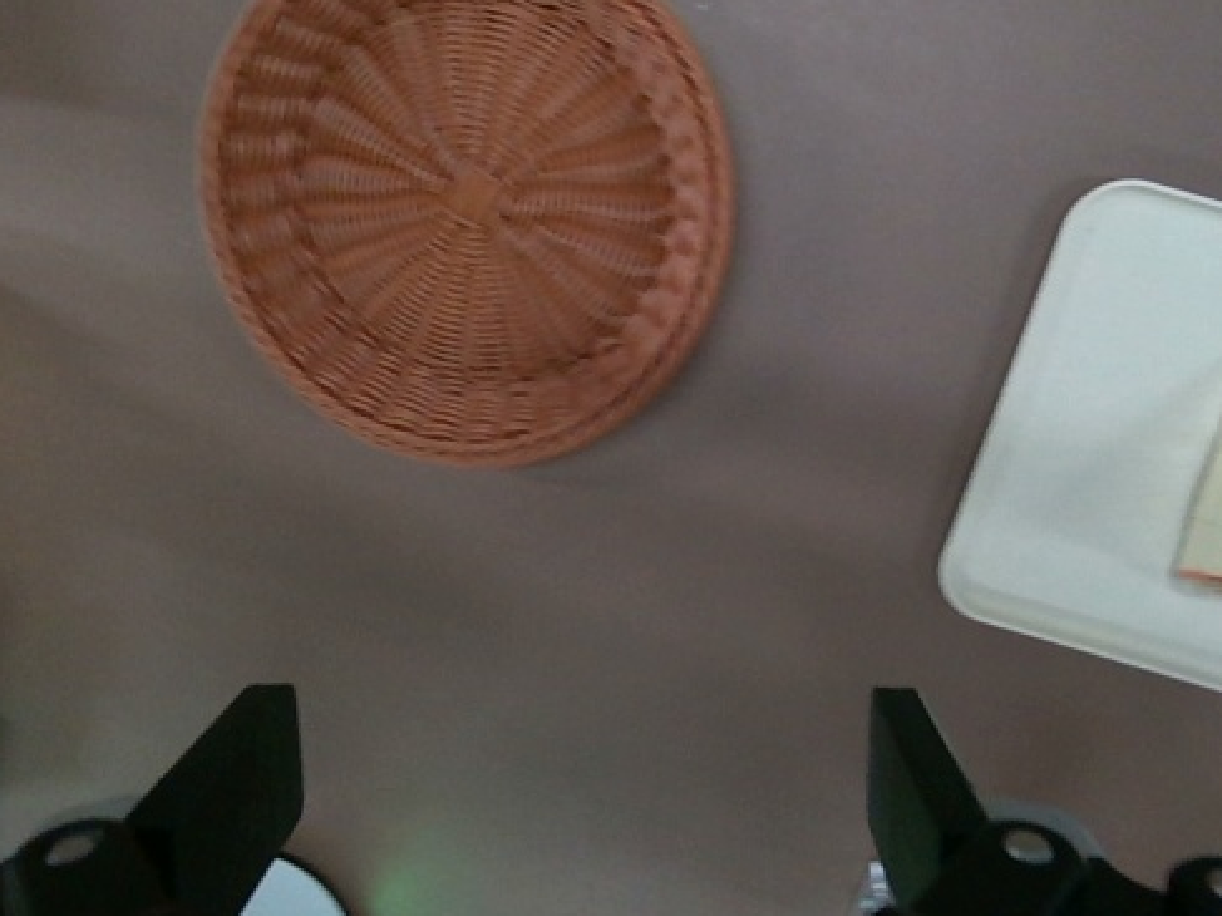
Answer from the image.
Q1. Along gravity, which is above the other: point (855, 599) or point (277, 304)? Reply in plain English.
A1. It's point (277, 304).

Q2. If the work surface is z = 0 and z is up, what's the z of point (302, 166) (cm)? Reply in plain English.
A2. It's 1.5 cm up.

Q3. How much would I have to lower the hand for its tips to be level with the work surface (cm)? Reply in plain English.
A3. I'd estimate 41.5 cm.

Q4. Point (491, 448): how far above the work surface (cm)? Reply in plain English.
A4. Its height is 5.6 cm.

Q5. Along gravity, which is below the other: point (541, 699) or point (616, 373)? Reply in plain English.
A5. Point (541, 699) is lower.

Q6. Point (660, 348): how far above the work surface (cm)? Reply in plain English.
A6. It's 5.0 cm up.

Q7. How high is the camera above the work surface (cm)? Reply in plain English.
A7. The camera is at 56.0 cm.

